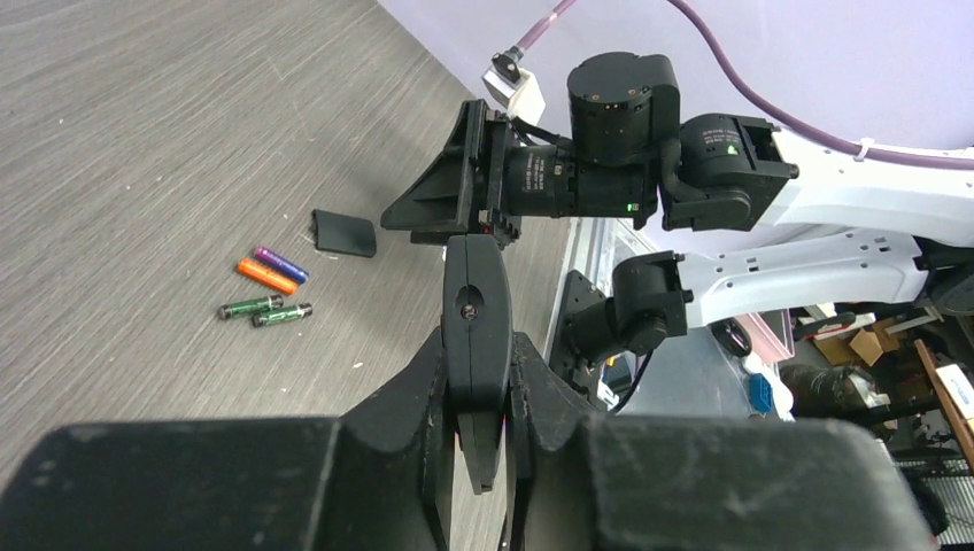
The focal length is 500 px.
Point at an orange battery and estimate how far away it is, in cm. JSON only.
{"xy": [259, 272], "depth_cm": 36.5}
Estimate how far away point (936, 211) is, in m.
0.360
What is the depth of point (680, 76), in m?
0.646
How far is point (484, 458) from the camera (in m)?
0.116
